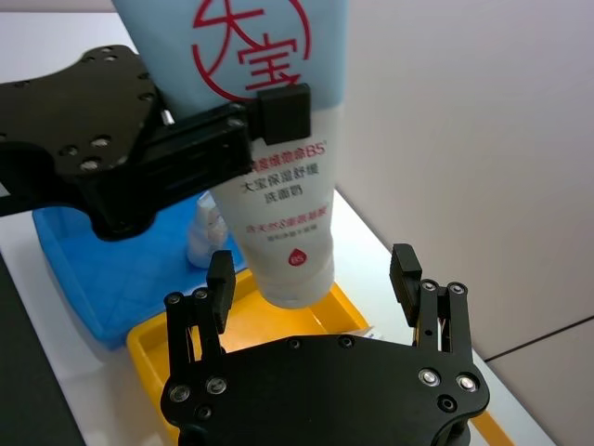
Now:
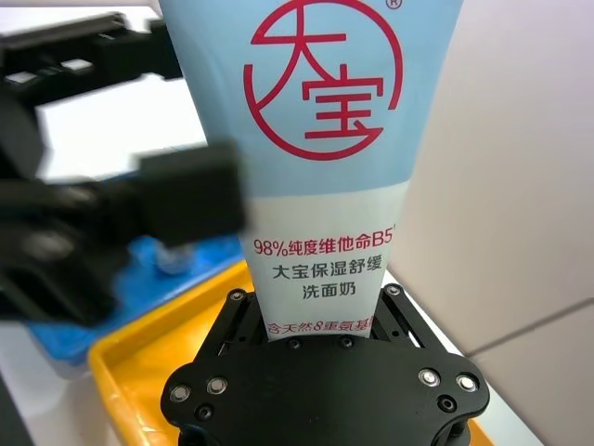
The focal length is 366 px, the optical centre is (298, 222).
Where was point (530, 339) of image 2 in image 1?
[547, 344]
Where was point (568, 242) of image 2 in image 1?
[589, 249]
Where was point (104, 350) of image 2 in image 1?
[141, 333]
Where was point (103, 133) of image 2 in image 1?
hidden
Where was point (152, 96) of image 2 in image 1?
hidden
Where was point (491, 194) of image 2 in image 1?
[513, 200]
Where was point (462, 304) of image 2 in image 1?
[480, 307]
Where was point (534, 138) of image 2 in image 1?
[557, 147]
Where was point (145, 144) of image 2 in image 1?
hidden
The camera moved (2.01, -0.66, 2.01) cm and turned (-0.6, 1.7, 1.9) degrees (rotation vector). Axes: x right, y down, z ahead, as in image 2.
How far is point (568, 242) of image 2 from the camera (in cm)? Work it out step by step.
Same point in image 1: (589, 249)
Lens distortion: small
Without the rotation = (589, 249) rotated by (0.6, -1.7, -1.9) degrees = (572, 235)
Disparity in y = 235 - 242 = -7 px, too small to triangulate
Depth by eye ≈ 39.8 cm
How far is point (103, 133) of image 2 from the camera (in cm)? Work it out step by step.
Same point in image 1: hidden, so can't triangulate
Depth by eye ≈ 56.2 cm
